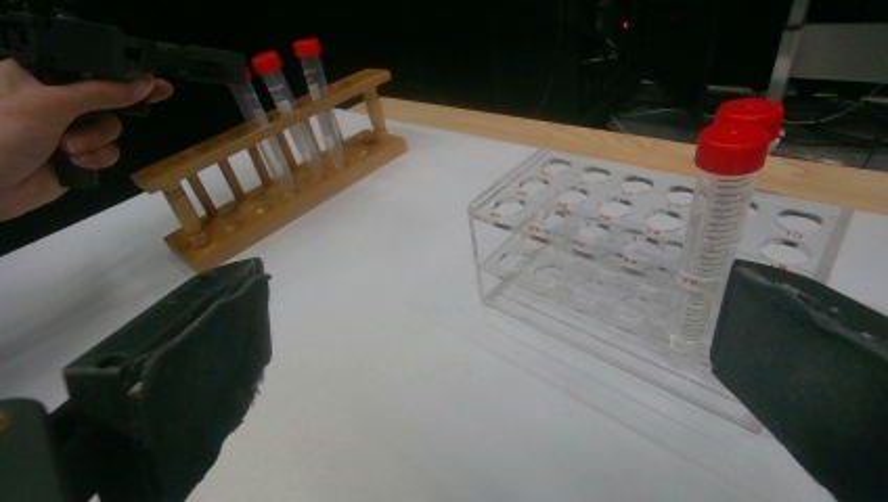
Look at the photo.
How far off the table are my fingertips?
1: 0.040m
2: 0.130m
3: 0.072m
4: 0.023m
2
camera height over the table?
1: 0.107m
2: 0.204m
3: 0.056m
2
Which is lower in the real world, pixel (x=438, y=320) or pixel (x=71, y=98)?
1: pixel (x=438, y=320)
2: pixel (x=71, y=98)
1
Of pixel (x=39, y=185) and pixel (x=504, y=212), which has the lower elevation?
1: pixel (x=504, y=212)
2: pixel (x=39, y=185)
1
